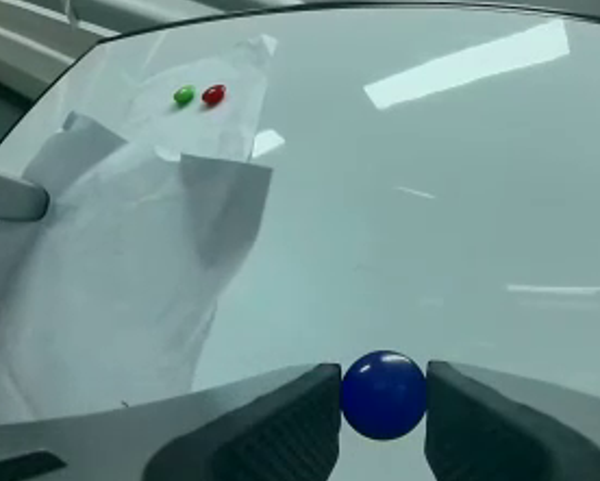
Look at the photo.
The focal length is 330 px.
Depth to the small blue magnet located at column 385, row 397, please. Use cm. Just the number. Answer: 10.0
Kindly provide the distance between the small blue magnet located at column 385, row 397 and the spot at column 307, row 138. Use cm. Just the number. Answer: 22.7
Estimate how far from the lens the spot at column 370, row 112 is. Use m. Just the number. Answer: 0.271
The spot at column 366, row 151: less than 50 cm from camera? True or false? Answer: True.
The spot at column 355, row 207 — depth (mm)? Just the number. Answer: 225
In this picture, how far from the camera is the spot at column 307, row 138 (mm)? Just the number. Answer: 278
